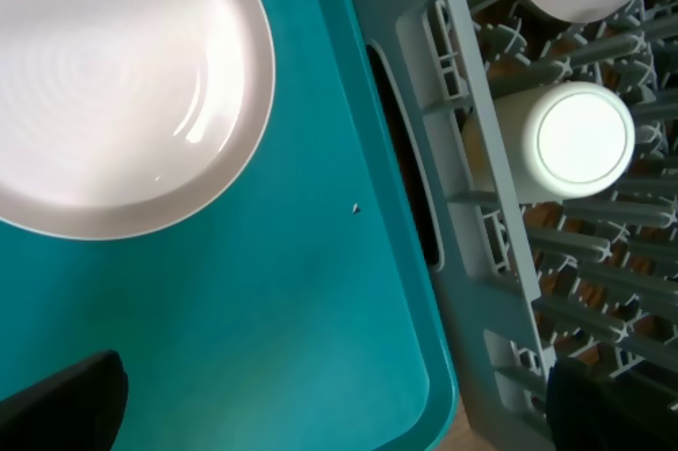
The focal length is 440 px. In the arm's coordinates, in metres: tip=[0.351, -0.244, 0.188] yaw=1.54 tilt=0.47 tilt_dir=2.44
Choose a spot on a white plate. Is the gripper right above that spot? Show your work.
White plate: at (80, 95)
Spot straight below the gripper: (244, 244)
Gap right in the image ~ -0.089 m
Gap up in the image ~ 0.085 m
Image right, in the arm's axes = (cos(yaw), sin(yaw)) = (cos(1.54), sin(1.54)) = (0.031, 1.000)
Image up, in the arm's axes = (-sin(yaw), cos(yaw)) = (-1.000, 0.031)
Move = gap right * image right + gap up * image up = -0.089 * (0.031, 1.000) + 0.085 * (-1.000, 0.031) = (-0.088, -0.086) m
Target = tip + move = (0.351, -0.244) + (-0.088, -0.086) = (0.263, -0.330) m
Length of the move = sqrt((-0.088)**2 + (-0.086)**2) = 0.123 m
Lined up (within 0.02 m)? 0.123 >= 0.02, so no
